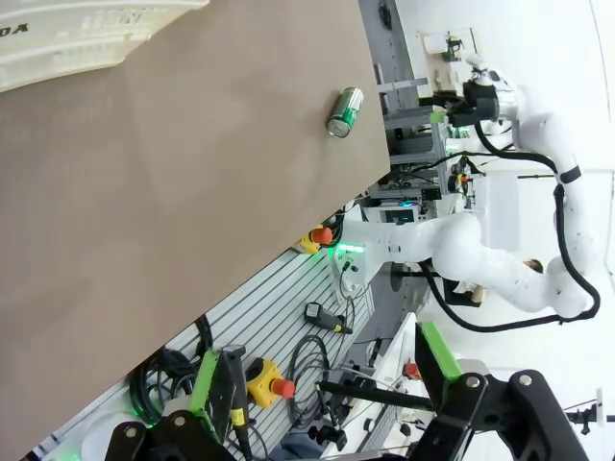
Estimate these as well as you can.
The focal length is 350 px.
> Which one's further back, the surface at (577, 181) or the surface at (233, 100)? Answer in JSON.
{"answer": "surface at (577, 181)"}
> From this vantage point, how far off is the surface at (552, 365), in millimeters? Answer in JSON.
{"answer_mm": 2554}
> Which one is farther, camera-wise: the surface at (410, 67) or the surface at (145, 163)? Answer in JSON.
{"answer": "surface at (410, 67)"}
